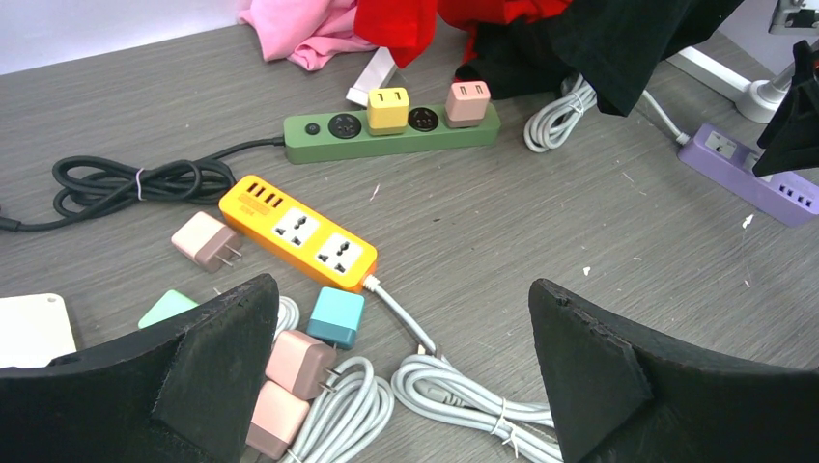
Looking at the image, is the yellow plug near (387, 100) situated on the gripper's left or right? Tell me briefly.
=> Measured against the claw, the yellow plug near (387, 100) lies left.
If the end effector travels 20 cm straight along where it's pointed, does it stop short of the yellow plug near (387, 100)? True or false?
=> True
